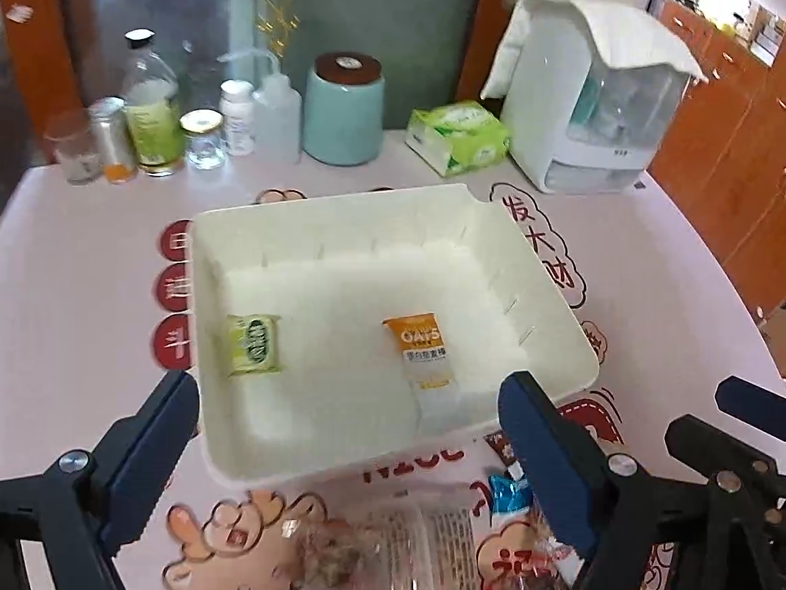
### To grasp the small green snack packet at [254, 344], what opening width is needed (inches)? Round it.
2 in

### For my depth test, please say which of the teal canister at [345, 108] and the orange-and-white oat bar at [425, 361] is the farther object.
the teal canister

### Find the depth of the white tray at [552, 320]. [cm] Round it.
35 cm

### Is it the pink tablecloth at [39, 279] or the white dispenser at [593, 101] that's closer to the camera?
the pink tablecloth

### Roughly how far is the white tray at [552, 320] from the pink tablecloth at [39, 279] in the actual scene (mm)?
560 mm

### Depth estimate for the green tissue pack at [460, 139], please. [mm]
543 mm

